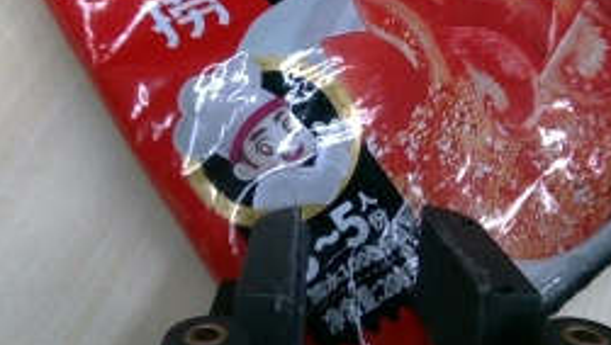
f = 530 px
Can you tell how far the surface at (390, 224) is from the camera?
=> 9.5 cm
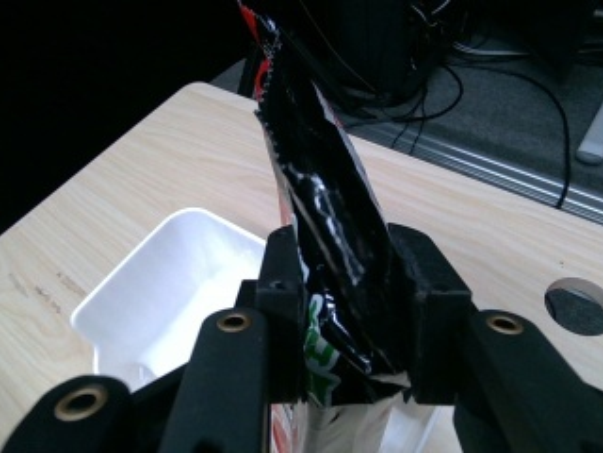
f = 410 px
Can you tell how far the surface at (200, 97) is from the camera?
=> 56.6 cm
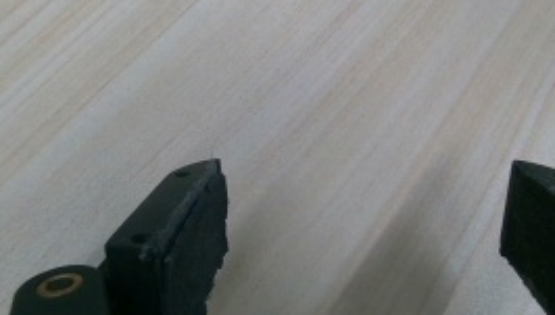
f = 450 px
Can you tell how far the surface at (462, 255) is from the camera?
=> 12.0 cm
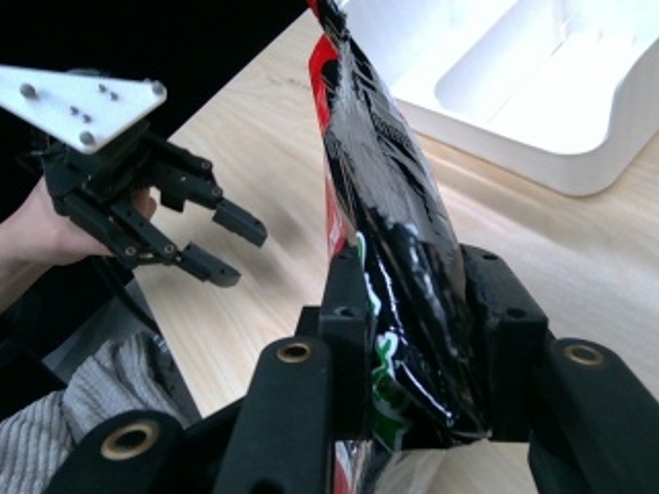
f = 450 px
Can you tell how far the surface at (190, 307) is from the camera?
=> 39.1 cm
